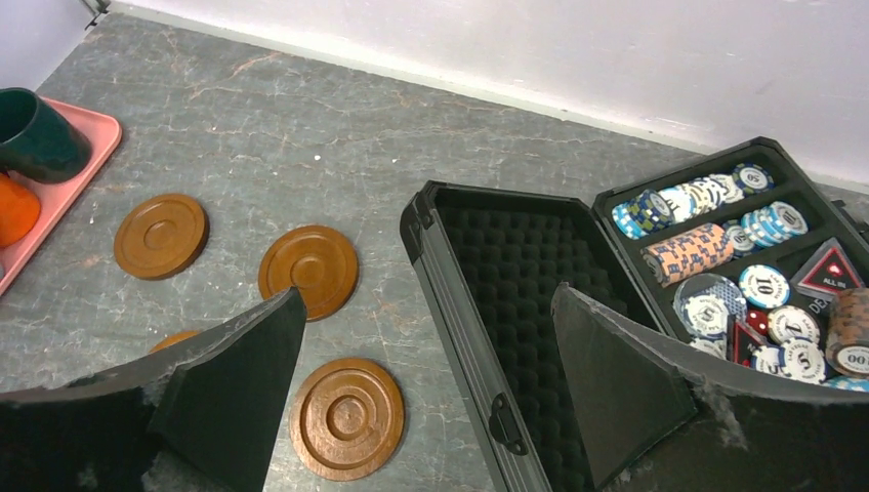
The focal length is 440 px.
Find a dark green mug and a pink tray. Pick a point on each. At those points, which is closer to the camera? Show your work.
Dark green mug: at (43, 146), depth ≈ 51.9 cm
Pink tray: at (97, 125), depth ≈ 59.7 cm
Comparison: 51.9 < 59.7
Answer: dark green mug
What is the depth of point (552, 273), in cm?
37.8
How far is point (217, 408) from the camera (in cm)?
8.9
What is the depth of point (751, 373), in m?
0.079
